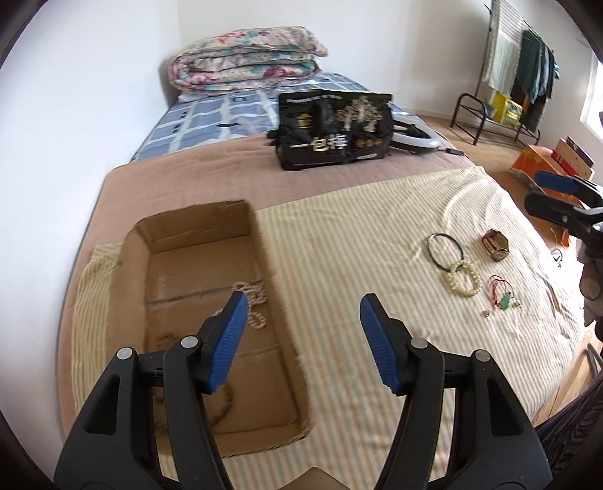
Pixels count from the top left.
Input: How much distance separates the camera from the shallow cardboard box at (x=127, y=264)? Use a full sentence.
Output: The image puts the shallow cardboard box at (x=127, y=264) at a depth of 0.220 m.
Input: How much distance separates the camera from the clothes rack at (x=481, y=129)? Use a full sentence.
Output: The image puts the clothes rack at (x=481, y=129) at a depth of 1.299 m.
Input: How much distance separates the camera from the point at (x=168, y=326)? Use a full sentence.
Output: The image puts the point at (x=168, y=326) at a depth of 0.219 m.
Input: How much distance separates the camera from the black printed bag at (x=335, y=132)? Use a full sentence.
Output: The image puts the black printed bag at (x=335, y=132) at a depth of 0.399 m.
